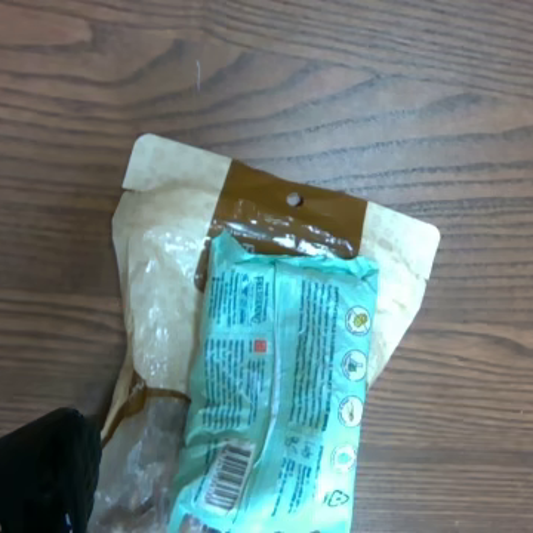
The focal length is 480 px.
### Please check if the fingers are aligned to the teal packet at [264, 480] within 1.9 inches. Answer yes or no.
No.

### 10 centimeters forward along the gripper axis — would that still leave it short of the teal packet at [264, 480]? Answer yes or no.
No.

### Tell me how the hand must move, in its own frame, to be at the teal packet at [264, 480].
Move the gripper 2.3 centimeters to the left, 9.3 centimeters down and 6.8 centimeters forward.

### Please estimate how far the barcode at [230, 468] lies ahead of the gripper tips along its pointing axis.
It's 7.0 centimeters.

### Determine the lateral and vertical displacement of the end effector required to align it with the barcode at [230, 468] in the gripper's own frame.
To center the barcode at [230, 468] on the tool axis, the gripper moves 3.7 centimeters to the left and 8.8 centimeters down.

